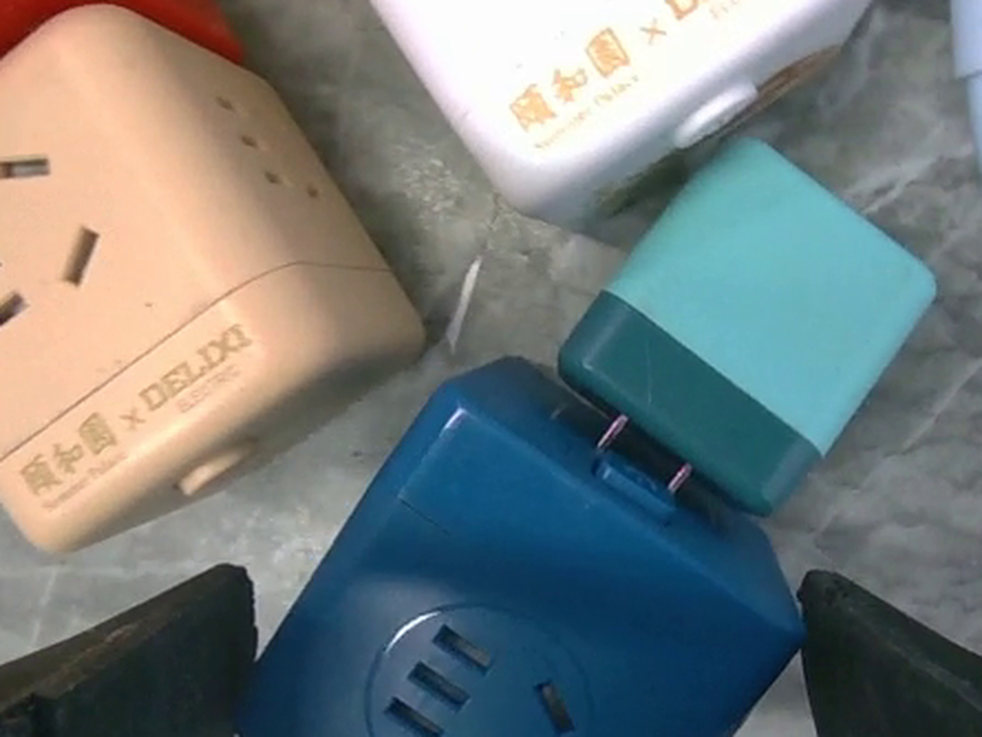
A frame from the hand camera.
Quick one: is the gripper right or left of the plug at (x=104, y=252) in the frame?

Right

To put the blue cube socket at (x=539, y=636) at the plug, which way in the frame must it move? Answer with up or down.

Up

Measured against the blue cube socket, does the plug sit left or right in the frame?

Left

